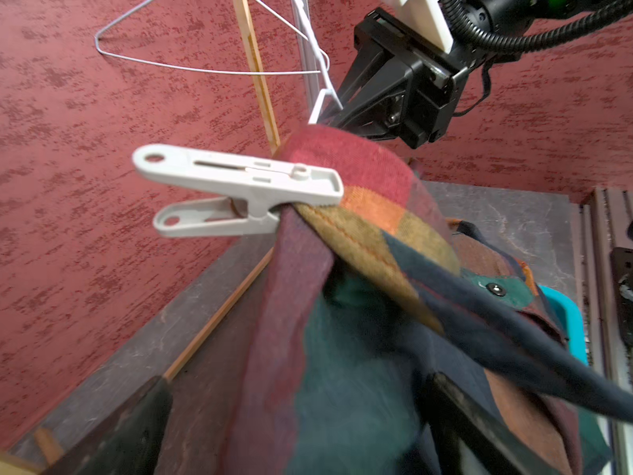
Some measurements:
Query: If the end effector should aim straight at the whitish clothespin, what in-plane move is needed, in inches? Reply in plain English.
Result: That's 0.3 in to the left and 2.7 in up.
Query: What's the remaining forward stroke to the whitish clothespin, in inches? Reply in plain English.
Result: 0.4 in from the fingertips.
